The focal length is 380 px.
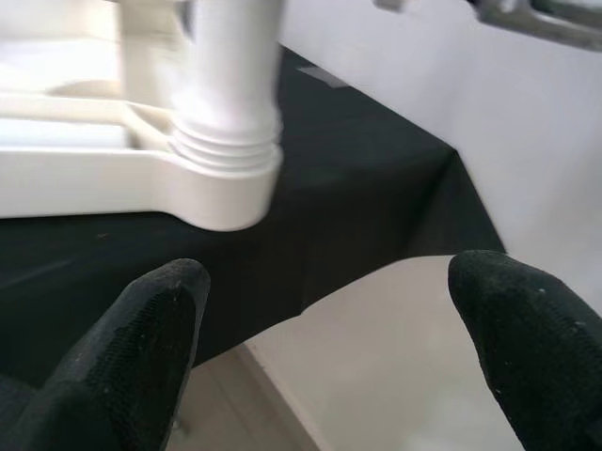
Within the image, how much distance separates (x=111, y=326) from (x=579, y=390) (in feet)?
0.252

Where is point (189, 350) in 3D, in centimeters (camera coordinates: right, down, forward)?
(-2.5, 2.8, 8.6)

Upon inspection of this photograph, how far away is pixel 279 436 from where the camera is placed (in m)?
0.870

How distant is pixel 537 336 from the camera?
67 millimetres

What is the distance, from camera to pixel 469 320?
8.9 cm

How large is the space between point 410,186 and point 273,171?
0.592 ft

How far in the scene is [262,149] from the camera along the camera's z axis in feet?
0.733

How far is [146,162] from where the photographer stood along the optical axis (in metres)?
0.216

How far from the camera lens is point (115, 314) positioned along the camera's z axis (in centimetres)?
7.0

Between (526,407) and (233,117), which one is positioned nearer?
(526,407)

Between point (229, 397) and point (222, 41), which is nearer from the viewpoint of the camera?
point (222, 41)

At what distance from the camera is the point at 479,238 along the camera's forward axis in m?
0.389

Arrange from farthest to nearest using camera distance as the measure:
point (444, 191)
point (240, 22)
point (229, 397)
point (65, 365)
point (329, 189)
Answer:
point (229, 397)
point (444, 191)
point (329, 189)
point (240, 22)
point (65, 365)

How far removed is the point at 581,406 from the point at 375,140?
33.3cm

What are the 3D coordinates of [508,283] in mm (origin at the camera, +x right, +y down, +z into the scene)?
(41, 11, 77)

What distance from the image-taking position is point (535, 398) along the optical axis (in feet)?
0.226

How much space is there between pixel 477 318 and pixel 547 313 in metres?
0.019

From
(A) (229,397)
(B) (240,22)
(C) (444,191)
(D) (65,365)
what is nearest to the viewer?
(D) (65,365)

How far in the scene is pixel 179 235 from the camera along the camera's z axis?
234 mm

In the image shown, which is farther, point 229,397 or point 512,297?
point 229,397

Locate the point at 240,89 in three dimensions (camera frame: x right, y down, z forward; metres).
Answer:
(-0.034, -0.072, 0.202)

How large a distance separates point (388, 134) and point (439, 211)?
0.100 m
